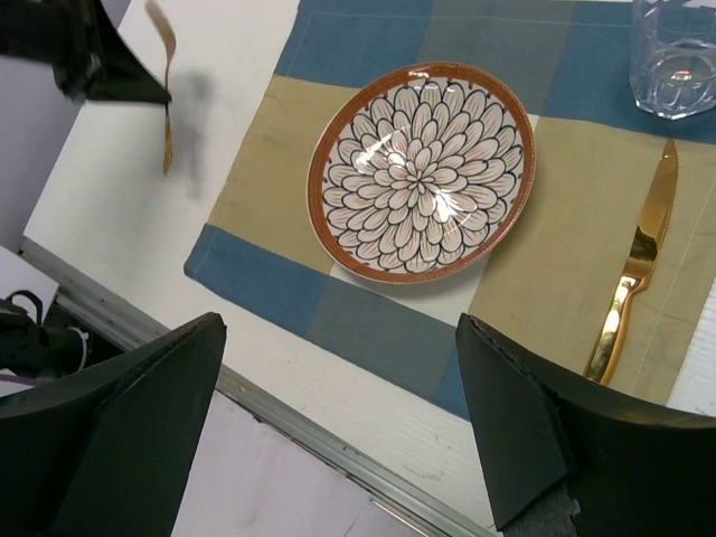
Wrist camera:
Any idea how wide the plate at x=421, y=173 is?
204 millimetres.
